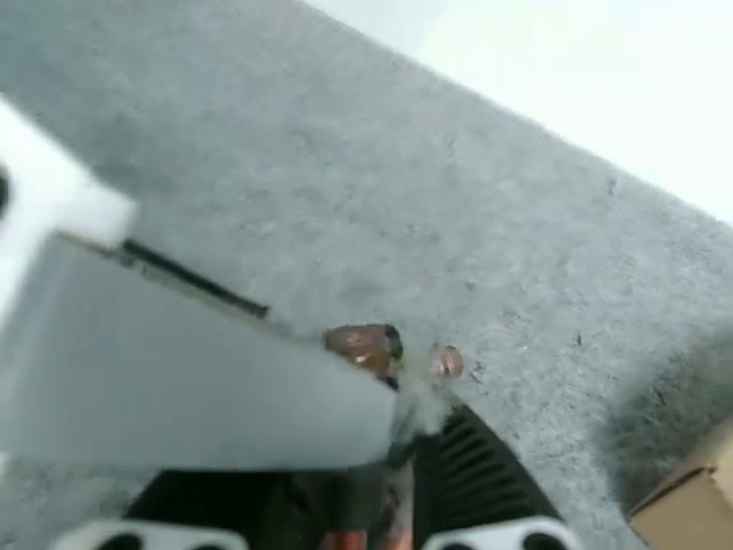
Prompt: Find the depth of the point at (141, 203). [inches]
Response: around 11.3in

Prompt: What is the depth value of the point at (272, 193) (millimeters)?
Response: around 316mm

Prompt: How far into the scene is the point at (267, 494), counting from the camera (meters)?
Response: around 0.083m

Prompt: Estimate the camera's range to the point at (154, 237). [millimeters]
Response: around 270mm

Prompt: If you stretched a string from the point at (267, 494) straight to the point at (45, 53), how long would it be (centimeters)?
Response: around 41.9cm

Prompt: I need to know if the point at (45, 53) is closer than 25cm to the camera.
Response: no

